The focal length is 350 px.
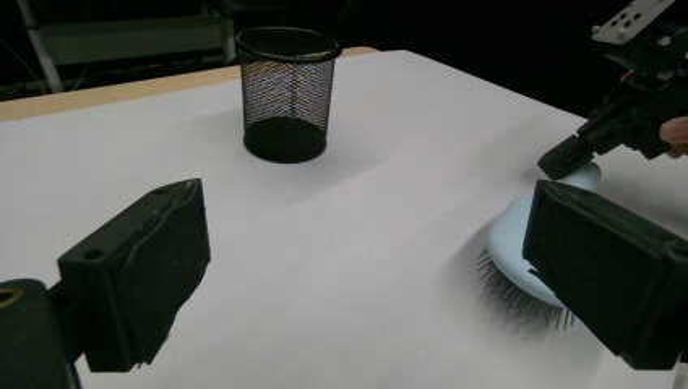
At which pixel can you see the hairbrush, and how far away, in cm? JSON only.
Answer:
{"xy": [511, 235], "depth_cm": 23.3}

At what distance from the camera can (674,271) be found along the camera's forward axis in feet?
0.200

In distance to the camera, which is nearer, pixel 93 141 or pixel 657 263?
pixel 657 263

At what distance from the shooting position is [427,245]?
26.7 cm

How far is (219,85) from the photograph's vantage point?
45.1 cm

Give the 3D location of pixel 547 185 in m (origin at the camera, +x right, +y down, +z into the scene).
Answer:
(0.055, -0.002, 0.094)

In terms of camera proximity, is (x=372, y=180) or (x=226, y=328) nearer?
(x=226, y=328)

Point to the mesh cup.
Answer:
(289, 93)

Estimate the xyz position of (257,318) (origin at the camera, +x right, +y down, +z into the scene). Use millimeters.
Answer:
(-50, 72, 203)

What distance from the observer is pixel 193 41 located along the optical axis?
1611 millimetres

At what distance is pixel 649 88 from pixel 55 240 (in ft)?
1.477

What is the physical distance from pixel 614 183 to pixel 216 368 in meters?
0.422

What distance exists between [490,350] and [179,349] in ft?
0.571

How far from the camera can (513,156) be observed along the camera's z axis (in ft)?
1.307

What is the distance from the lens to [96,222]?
0.796 feet

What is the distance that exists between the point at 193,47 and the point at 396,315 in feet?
5.789

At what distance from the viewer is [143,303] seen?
0.065m

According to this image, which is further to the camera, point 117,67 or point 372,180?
point 117,67

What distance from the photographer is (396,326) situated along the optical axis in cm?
21.0
